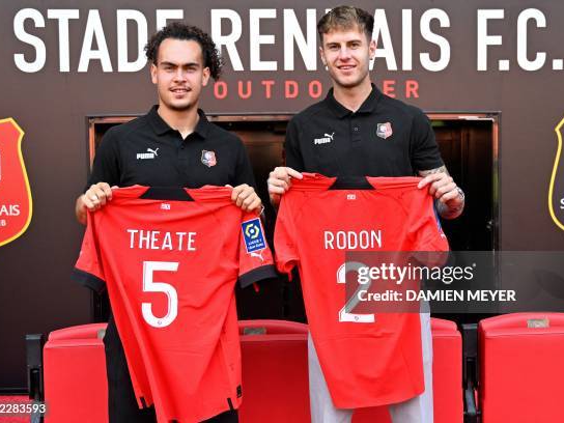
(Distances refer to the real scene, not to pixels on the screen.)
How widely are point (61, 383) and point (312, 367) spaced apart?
1271 millimetres

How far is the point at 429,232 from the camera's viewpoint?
97.9 inches

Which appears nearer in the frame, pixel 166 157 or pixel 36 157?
pixel 166 157

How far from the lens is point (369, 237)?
258 cm

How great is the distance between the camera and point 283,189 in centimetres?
251

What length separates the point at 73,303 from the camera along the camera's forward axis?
4.42 meters

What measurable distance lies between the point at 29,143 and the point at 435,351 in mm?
2879

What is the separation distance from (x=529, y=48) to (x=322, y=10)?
1.36 meters

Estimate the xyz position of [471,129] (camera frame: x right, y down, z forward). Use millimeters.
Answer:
(1356, -591, 4765)

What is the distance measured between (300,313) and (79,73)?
2.32 m

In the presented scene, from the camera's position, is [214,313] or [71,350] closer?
[214,313]

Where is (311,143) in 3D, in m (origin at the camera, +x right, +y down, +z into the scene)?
(0.12, -0.26, 2.60)

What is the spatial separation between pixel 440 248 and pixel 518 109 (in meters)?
2.26

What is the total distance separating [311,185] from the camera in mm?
2526

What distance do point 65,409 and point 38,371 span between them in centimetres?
22

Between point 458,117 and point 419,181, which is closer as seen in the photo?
point 419,181

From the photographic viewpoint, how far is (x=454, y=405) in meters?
3.20

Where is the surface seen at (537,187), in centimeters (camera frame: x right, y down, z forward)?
(168, -16, 438)

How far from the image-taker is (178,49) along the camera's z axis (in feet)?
8.30

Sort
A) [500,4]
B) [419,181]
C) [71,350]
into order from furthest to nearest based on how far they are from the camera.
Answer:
[500,4]
[71,350]
[419,181]

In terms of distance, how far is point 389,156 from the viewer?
2.54 metres

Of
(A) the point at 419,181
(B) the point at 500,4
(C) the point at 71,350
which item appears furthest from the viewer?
(B) the point at 500,4

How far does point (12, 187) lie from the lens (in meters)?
4.35
